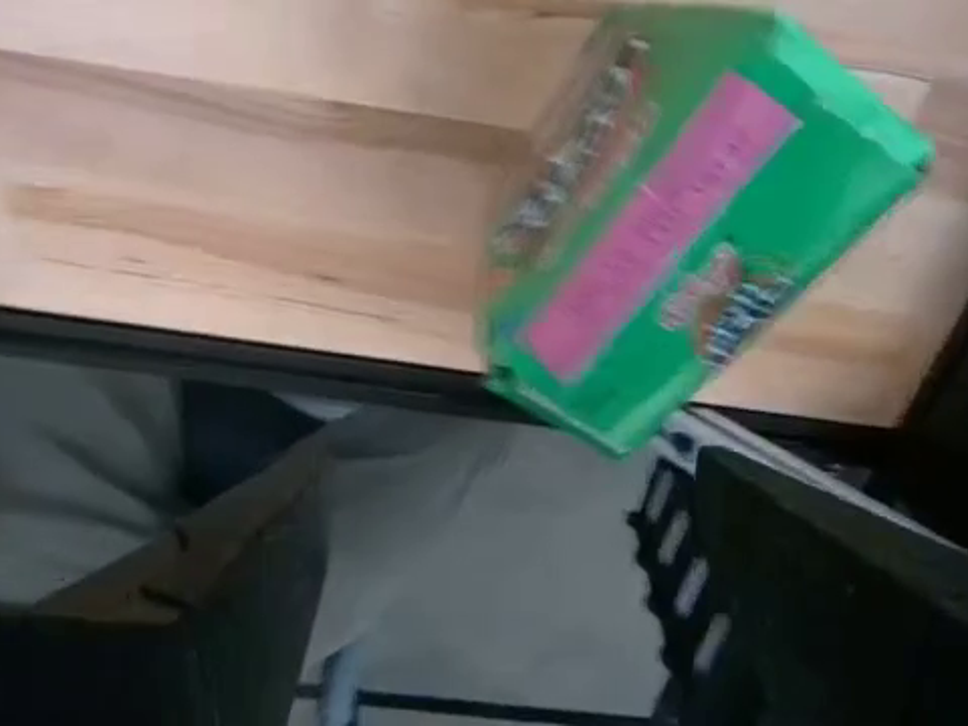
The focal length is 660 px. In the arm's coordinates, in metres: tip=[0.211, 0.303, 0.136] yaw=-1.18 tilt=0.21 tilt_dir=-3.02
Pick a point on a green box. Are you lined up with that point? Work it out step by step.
Green box: at (694, 224)
Spot straight below the gripper: (527, 380)
Offset right in the image ~ 0.027 m
Offset up in the image ~ 0.034 m
Image right, in the arm's axes = (cos(yaw), sin(yaw)) = (cos(-1.18), sin(-1.18)) = (0.381, -0.925)
Image up, in the arm's axes = (-sin(yaw), cos(yaw)) = (0.925, 0.381)
Move = offset right * image right + offset up * image up = 0.027 * (0.381, -0.925) + 0.034 * (0.925, 0.381) = (0.042, -0.012) m
New position = tip + move = (0.211, 0.303) + (0.042, -0.012) = (0.253, 0.291) m
Distance to move = sqrt(0.042**2 + (-0.012)**2) = 0.044 m
Lined up (within 0.02 m)? 0.044 >= 0.02, so no
